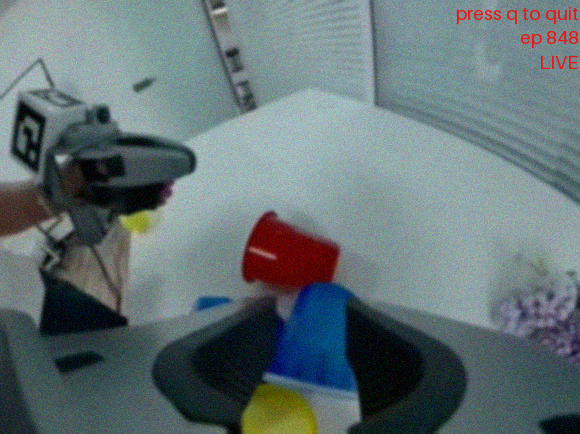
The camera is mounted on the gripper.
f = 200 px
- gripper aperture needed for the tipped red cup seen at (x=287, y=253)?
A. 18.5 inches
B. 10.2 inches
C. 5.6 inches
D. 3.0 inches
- D.
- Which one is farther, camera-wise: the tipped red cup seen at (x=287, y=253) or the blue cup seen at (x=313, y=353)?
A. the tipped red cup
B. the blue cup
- A.
